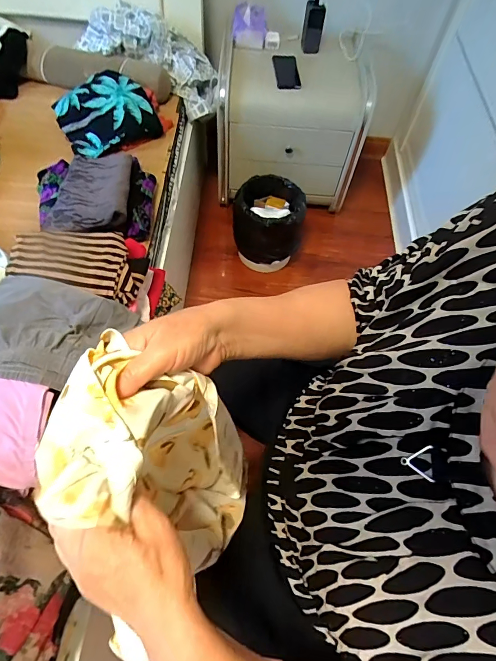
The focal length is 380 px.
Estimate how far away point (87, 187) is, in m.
0.862
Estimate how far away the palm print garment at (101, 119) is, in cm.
107.8
